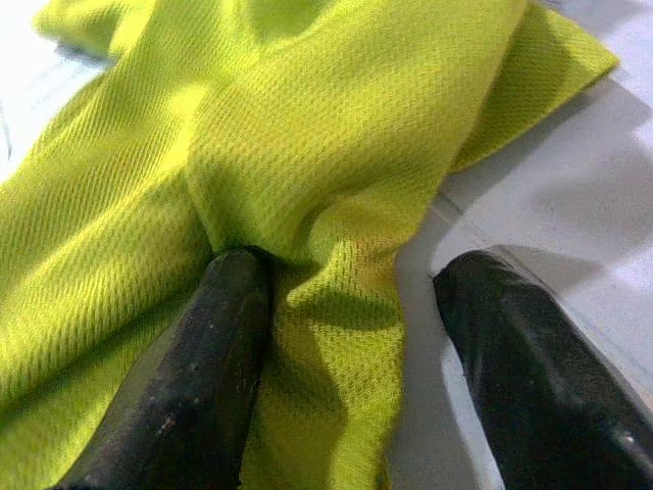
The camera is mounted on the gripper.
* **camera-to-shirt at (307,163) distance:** 8 cm
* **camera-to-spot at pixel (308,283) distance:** 8 cm
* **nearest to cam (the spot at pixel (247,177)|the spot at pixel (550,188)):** the spot at pixel (247,177)
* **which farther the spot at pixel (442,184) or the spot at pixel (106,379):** the spot at pixel (442,184)
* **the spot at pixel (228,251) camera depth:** 9 cm
